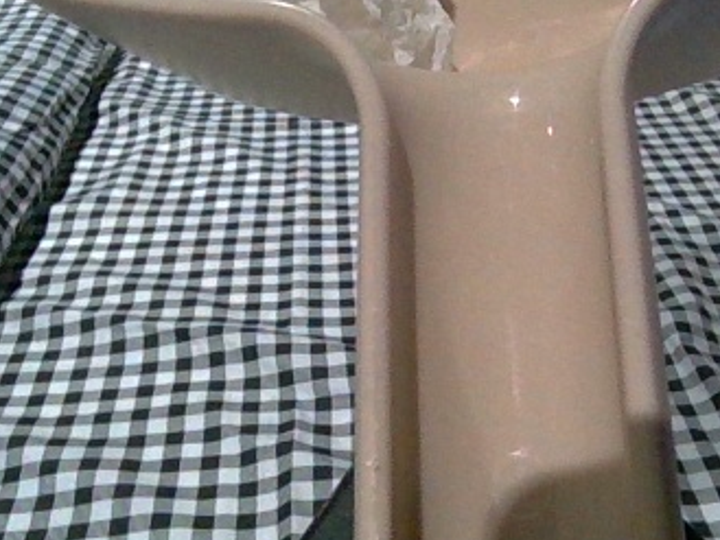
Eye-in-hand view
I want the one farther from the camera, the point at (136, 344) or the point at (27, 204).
The point at (27, 204).

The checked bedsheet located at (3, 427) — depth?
Approximately 50.0 centimetres.

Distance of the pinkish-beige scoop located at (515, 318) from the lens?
Approximately 8.9 centimetres.

